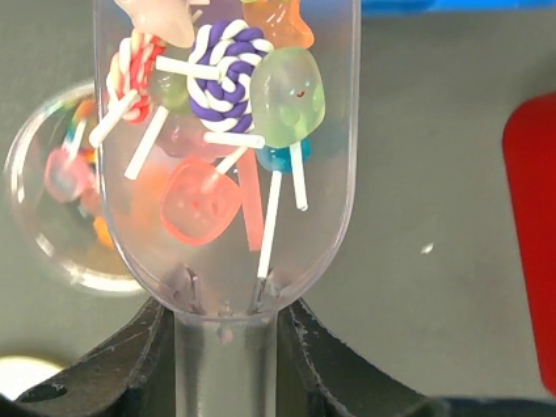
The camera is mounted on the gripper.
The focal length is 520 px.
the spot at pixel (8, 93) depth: 23 cm
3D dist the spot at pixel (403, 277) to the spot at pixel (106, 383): 23 cm
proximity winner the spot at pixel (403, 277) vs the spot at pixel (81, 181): The spot at pixel (81, 181)
